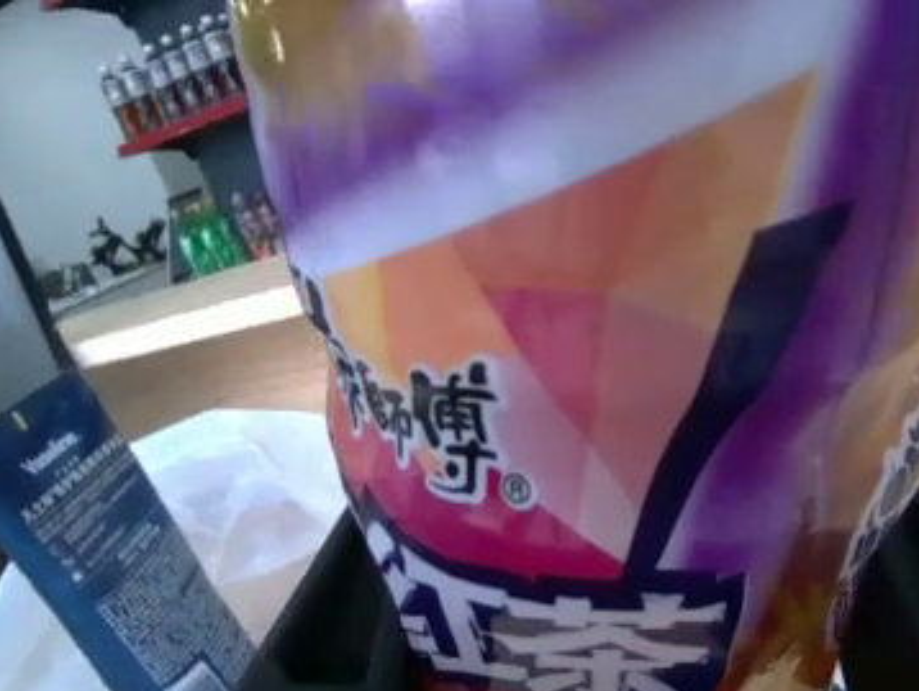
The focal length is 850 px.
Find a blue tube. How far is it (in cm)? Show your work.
Pixel: (50, 479)
Endpoints: (57, 613), (172, 523)
Span in pixels = √((172 − 57)² + (613 − 523)²) = 146 px
Actual span ≈ 6.1 cm
Depth = focal length × actual span / span in pixels = 850 × 6.1 / 146 = 35.5 cm
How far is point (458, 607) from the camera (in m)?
0.078
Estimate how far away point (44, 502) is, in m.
0.334
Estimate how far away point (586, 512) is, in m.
0.068
